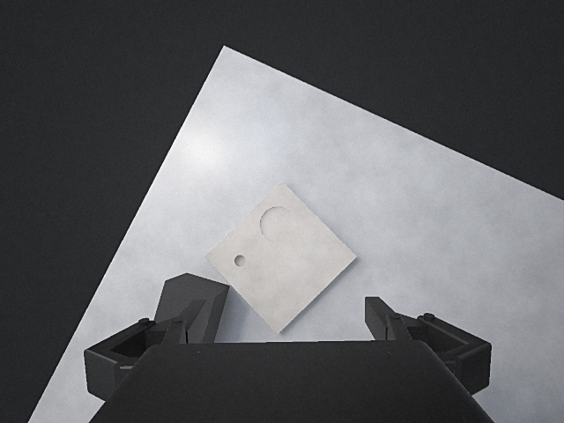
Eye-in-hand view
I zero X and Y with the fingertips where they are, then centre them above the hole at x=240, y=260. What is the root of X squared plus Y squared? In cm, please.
6.4 centimetres.
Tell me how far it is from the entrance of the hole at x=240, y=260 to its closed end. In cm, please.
0.8 centimetres.
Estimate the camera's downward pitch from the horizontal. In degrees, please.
85°.
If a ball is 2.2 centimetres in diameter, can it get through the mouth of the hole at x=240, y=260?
No.
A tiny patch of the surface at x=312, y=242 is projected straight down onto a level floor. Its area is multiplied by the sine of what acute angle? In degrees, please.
90°.
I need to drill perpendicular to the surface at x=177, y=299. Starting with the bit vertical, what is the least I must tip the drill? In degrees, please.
0°.
